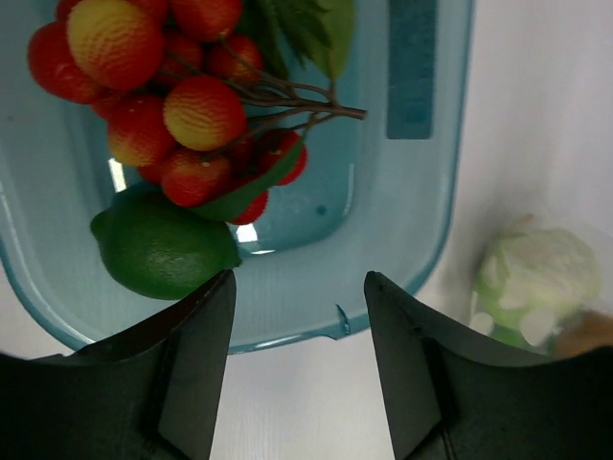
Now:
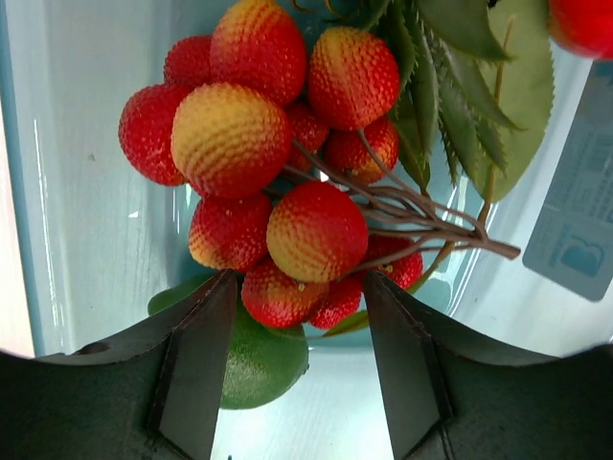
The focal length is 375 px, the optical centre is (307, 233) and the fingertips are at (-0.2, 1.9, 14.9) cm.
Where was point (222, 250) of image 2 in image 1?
[134, 142]
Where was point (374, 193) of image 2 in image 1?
[246, 86]
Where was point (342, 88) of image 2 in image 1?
out of view
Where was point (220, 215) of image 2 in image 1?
[125, 113]
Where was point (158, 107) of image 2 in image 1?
[55, 34]
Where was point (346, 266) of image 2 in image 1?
[229, 129]
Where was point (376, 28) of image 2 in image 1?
out of view
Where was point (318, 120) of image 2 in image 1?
[189, 38]
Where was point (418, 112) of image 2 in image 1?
[265, 23]
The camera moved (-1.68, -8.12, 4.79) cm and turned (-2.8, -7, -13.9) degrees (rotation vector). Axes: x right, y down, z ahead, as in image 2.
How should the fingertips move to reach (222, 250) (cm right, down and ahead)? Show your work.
In image 1: (134, 142)
Lens distortion: small
Without the rotation = (134, 142) rotated by (2.8, 7, 13.9) degrees = (212, 94)
Shift in y = 94 - 250 = -156 px
Pixels from centre = 94 - 233 = -139 px
Depth = (focal length * move down - pixels from centre * move ahead) / shift = (375 * (-8.12) - (-139) * 4.79) / (-156) = (-3045 - (-665.81)) / (-156) = -2379.19 / (-156) = 15.3 cm
Right of the camera = (x - centre x) * depth / focal length = (222 - 307) * 15.3 / 375 = -3.5 cm
Down from the camera = (y - centre y) * depth / focal length = (250 - 233) * 15.3 / 375 = 0.7 cm
Offset = (right, down, depth) - fingertips = (-3.5, 0.7, 15.3) - (-0.2, 1.9, 14.9) = (-3.3, -1.2, 0.4) cm
Between the fingers? maybe
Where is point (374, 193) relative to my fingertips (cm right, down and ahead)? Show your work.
In image 1: (246, 86)
Lens distortion: small
Without the rotation = (246, 86) rotated by (2.8, 7, 13.9) degrees = (331, 61)
Shift in y = 61 - 193 = -132 px
Pixels from centre = 61 - 233 = -172 px
Depth = (focal length * move down - pixels from centre * move ahead) / shift = (375 * (-8.12) - (-172) * 4.79) / (-132) = (-3045 - (-823.88)) / (-132) = -2221.12 / (-132) = 16.8 cm
Right of the camera = (x - centre x) * depth / focal length = (374 - 307) * 16.8 / 375 = 3.0 cm
Down from the camera = (y - centre y) * depth / focal length = (193 - 233) * 16.8 / 375 = -1.8 cm
Offset = (right, down, depth) - fingertips = (3.0, -1.8, 16.8) - (-0.2, 1.9, 14.9) = (3.2, -3.7, 1.9) cm
Between the fingers? no
